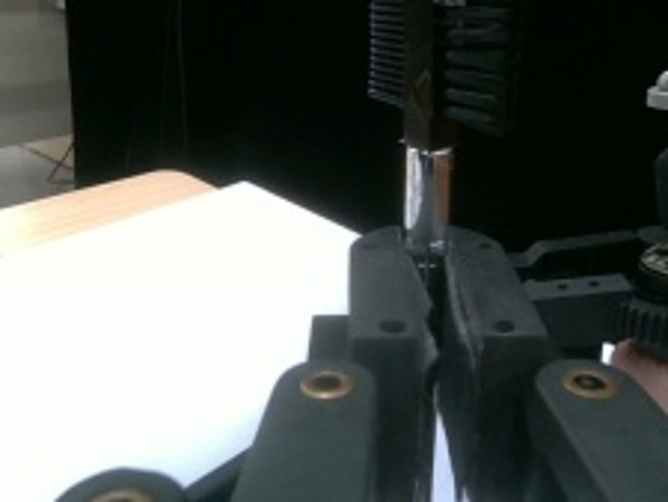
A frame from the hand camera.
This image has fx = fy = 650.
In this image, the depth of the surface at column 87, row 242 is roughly 48.7 cm.
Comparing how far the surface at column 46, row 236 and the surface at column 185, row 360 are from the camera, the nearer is the surface at column 185, row 360.
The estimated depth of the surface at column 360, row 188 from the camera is 142.4 cm.
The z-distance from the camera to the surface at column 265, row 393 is 37.1 cm.
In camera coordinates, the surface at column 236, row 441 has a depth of 33.5 cm.
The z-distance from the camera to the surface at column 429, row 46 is 9.0 cm.
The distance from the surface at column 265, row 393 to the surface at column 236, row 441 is 4.1 cm.
